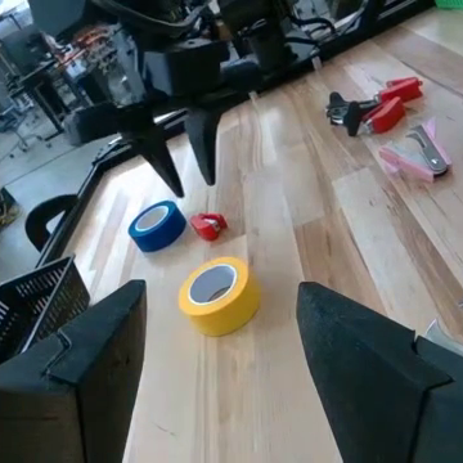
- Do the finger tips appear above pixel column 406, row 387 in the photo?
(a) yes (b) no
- (a)
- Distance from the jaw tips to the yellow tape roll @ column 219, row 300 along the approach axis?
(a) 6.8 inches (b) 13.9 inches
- (a)
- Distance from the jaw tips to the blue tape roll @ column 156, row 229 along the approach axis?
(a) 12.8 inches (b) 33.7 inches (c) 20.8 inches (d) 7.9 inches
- (a)
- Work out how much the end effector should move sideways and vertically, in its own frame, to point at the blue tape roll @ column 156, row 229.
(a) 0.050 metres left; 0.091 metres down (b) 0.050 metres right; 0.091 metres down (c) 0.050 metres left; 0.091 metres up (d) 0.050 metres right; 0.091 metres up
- (a)
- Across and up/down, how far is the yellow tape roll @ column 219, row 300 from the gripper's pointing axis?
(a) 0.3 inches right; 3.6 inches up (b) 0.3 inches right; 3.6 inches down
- (b)
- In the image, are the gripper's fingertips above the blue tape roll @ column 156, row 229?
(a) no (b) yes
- (a)
